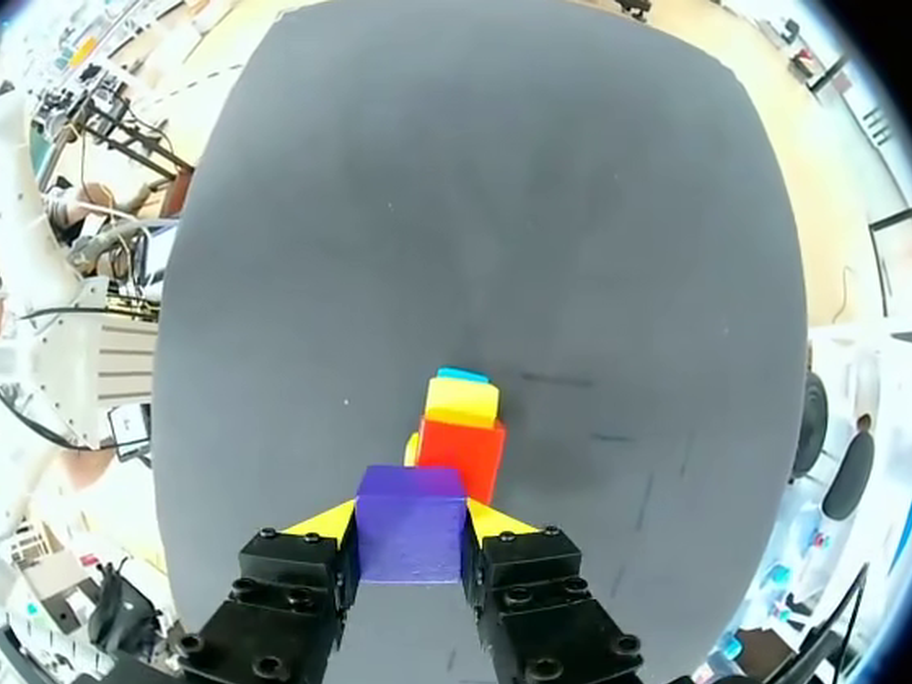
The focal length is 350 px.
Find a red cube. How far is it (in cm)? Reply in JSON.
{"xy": [461, 458], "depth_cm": 11.8}
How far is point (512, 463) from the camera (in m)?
0.23
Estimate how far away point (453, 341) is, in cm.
23.4
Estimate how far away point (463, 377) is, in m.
0.23
